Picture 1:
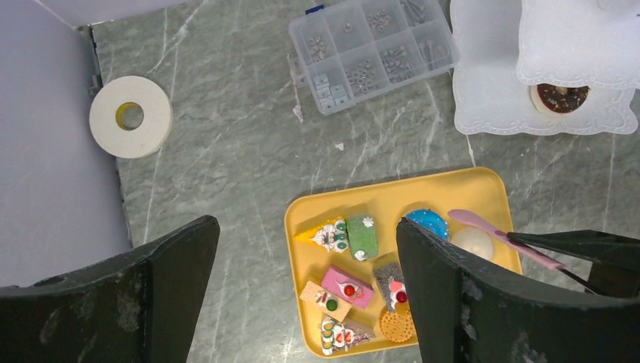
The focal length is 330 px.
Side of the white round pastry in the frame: right.
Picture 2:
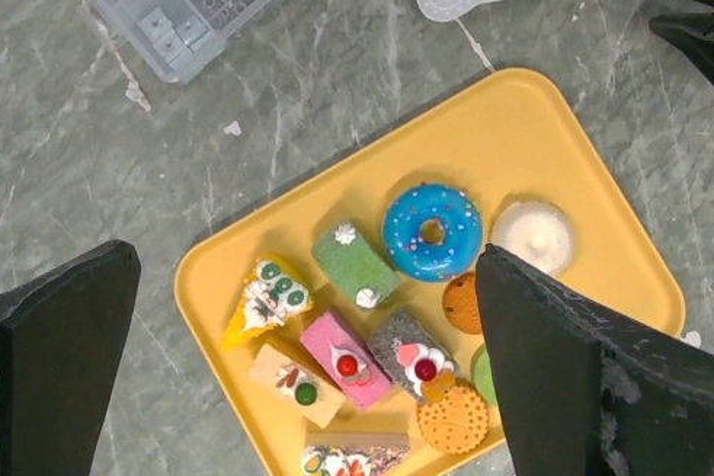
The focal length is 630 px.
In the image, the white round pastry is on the right.
